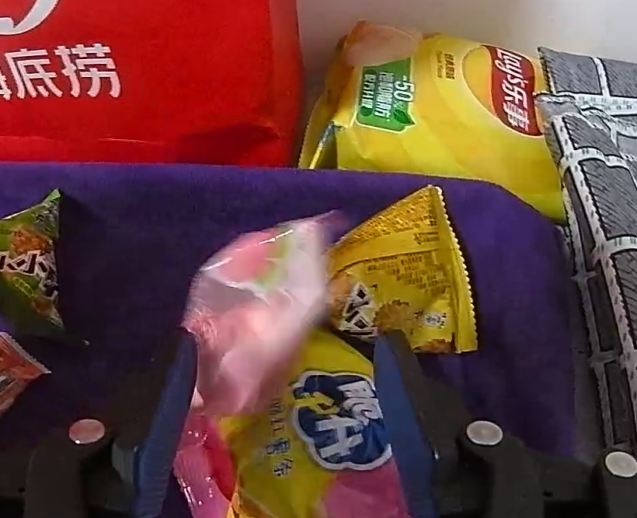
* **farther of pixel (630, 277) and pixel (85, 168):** pixel (85, 168)
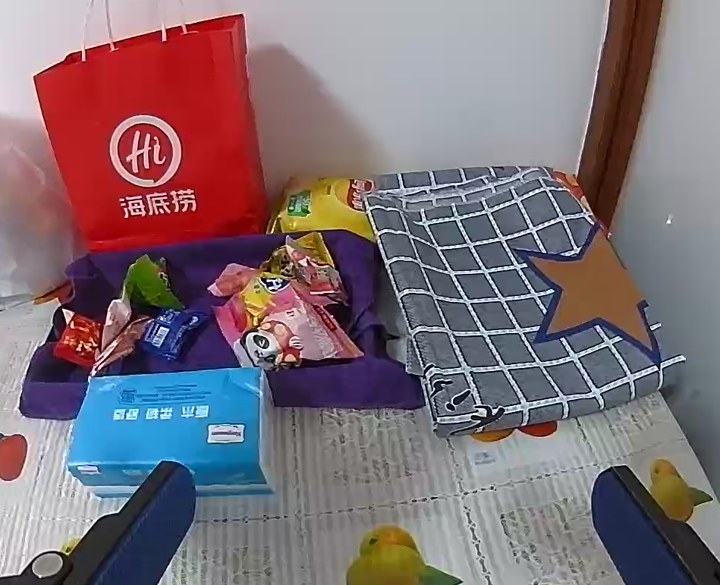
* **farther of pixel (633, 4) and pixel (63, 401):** pixel (633, 4)
